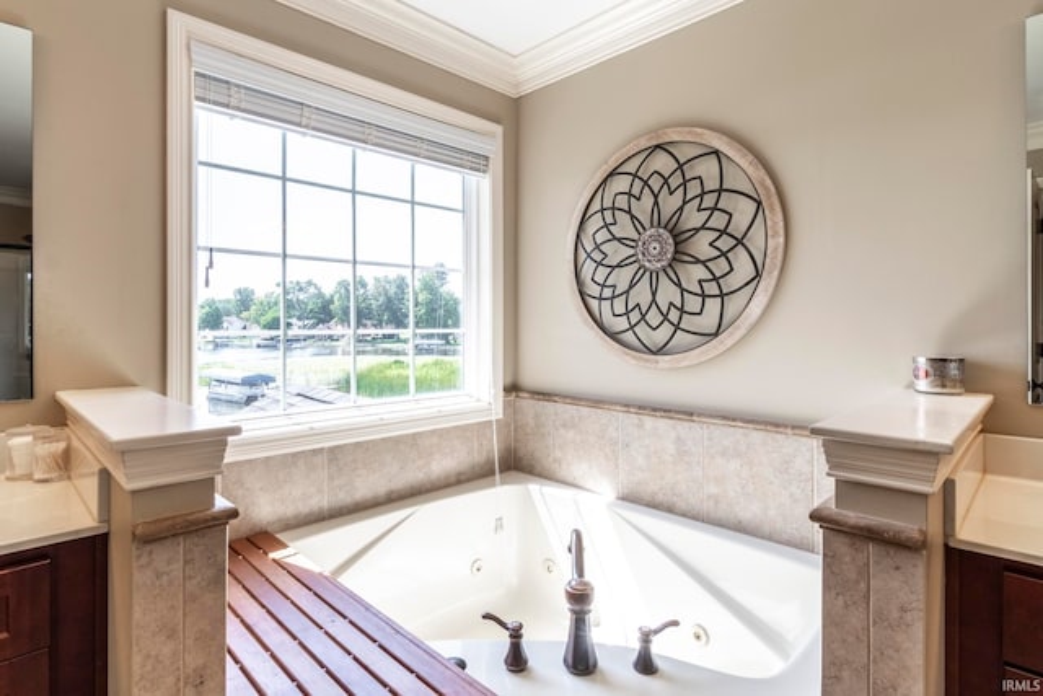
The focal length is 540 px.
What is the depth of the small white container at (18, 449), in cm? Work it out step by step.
Edges: (18, 427), (18, 480)
Physical span ≈ 12.9 cm
Span in pixels = 480 − 427 = 53 px
Depth = focal length × physical span ÷ span in pixels = 540 × 12.9 ÷ 53 = 131.4 cm
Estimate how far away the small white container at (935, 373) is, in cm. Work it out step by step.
Edges: (912, 375), (964, 375)
Physical span ≈ 14.2 cm
Span in pixels = 964 − 912 = 52 px
Depth = focal length × physical span ÷ span in pixels = 540 × 14.2 ÷ 52 = 147.5 cm
